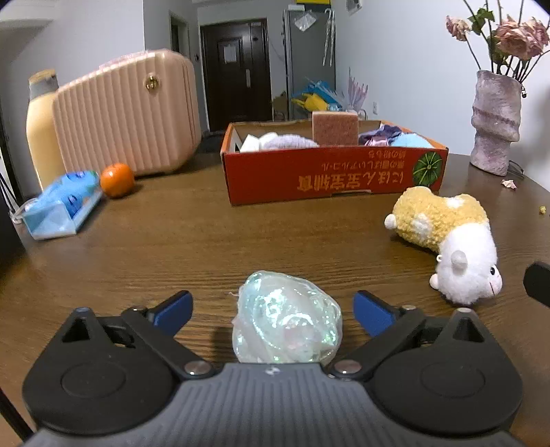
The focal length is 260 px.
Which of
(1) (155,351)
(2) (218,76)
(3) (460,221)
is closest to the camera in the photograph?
(1) (155,351)

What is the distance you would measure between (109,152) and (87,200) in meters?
0.131

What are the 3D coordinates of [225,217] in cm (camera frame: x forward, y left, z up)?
(30.3, 5.8, 1.4)

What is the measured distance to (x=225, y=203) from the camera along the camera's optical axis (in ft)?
1.103

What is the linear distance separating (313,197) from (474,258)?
0.216 meters

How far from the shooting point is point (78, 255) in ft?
0.817

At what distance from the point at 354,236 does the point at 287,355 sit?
0.180 m

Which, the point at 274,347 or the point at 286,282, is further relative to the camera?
the point at 286,282

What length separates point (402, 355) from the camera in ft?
0.197

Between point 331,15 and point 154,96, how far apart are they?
2892 mm

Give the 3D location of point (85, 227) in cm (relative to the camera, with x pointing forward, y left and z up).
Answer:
(30.7, 27.8, 0.3)

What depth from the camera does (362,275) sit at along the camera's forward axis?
0.209 m

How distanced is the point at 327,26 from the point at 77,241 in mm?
3088

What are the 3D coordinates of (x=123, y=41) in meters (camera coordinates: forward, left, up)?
(1.773, 1.551, 1.952)

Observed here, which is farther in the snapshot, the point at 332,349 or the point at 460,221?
the point at 460,221

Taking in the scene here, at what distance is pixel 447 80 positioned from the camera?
2.526 feet

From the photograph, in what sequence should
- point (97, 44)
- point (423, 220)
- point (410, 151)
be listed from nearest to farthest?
point (423, 220), point (410, 151), point (97, 44)

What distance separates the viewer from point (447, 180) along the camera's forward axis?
388 millimetres

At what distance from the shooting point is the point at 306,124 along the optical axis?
1.606 ft

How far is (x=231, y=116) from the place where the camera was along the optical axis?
4418mm

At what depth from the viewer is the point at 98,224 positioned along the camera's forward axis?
0.313 meters

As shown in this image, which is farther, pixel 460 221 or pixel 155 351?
pixel 460 221

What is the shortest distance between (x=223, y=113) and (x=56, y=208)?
4.666 meters
